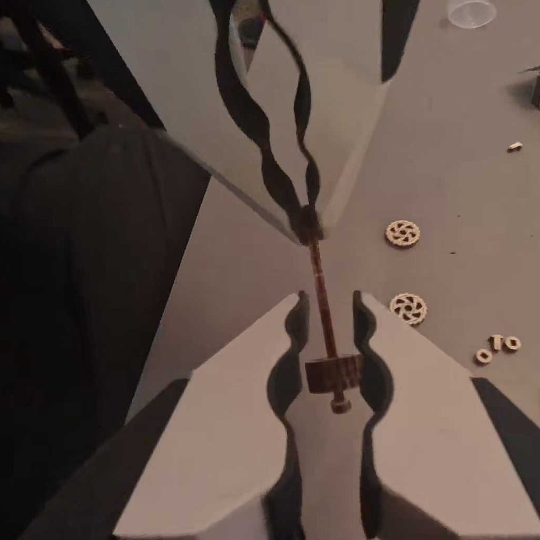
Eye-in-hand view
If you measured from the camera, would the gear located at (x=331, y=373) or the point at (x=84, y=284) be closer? The gear located at (x=331, y=373)
